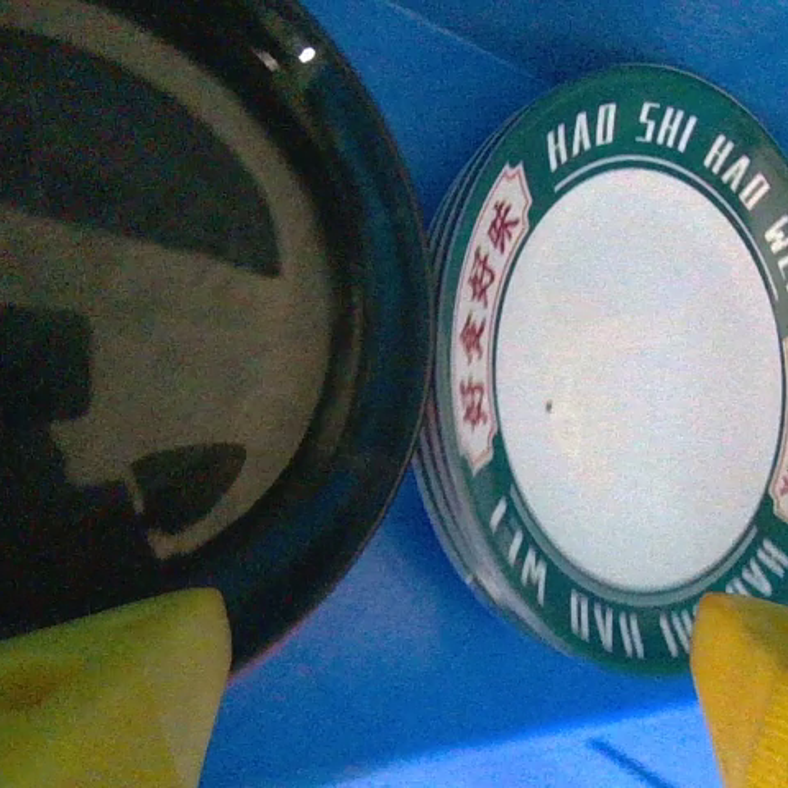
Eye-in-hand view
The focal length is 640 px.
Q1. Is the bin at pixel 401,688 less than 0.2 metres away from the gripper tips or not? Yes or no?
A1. Yes.

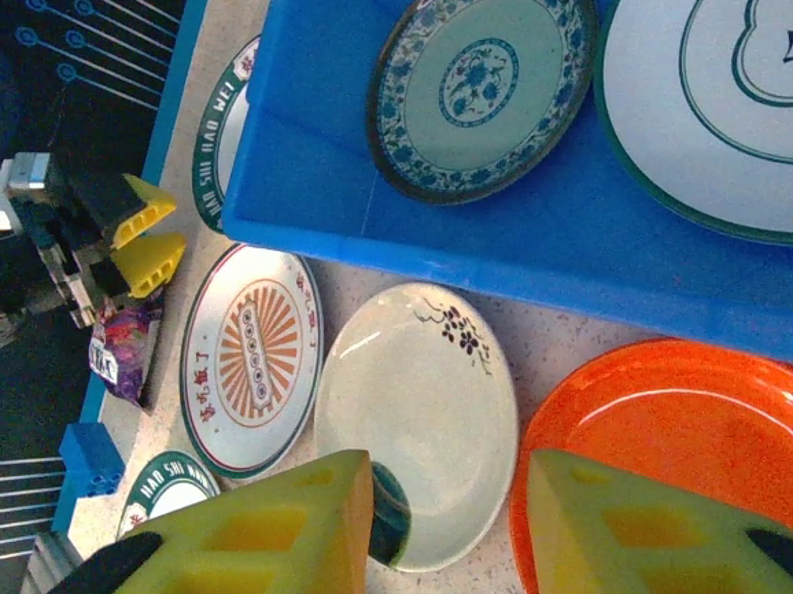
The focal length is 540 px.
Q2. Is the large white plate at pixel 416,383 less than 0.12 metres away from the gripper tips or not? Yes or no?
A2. No.

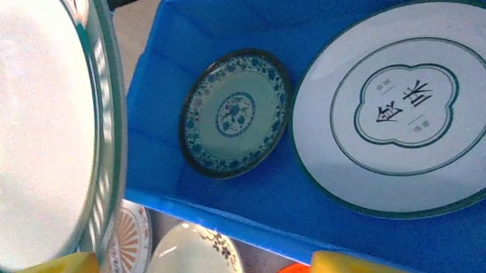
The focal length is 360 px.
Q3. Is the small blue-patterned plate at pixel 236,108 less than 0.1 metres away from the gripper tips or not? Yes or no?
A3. No.

